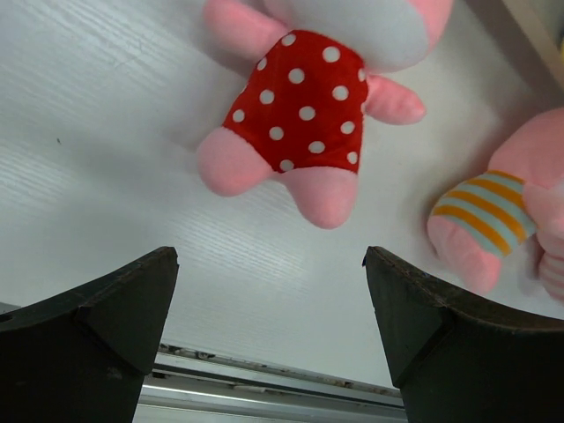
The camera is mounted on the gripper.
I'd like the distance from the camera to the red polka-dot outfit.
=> Maybe 190 mm.
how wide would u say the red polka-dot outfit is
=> Just about 72 mm.
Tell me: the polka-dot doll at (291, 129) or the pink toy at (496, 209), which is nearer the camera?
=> the polka-dot doll
